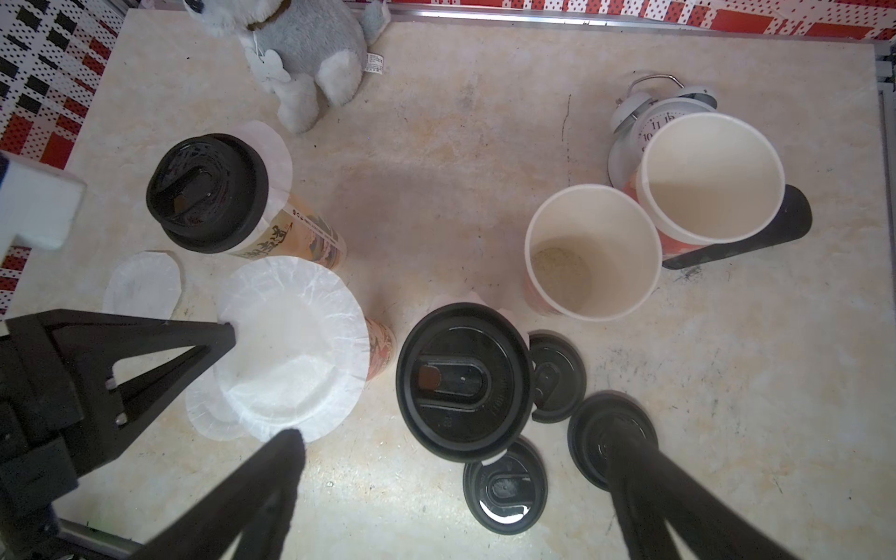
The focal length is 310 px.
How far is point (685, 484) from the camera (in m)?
0.072
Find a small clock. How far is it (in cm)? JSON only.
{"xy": [642, 115], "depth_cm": 35.0}
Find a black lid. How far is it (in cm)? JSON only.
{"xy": [465, 364], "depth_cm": 19.0}
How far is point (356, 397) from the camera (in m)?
0.207
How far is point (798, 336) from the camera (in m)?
0.337
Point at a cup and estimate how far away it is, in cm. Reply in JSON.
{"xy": [707, 179], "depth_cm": 23.9}
